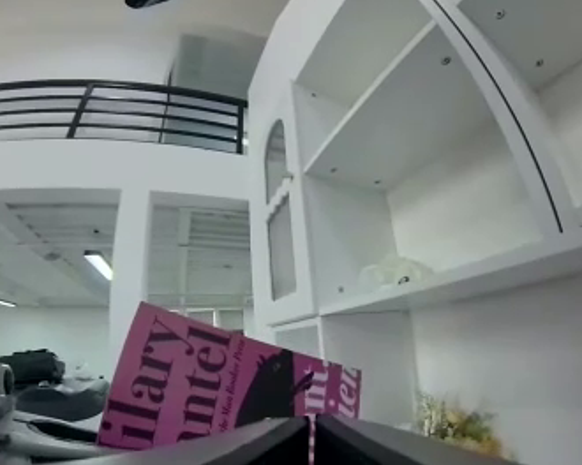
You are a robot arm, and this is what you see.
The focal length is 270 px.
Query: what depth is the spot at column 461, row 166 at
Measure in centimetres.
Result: 48.4
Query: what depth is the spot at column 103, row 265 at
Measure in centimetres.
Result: 282.1
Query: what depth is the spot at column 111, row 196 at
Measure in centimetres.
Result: 189.2
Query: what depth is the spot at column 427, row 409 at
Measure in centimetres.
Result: 44.0
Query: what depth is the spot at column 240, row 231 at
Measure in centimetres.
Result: 282.9
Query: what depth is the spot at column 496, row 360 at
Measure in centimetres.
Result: 34.9
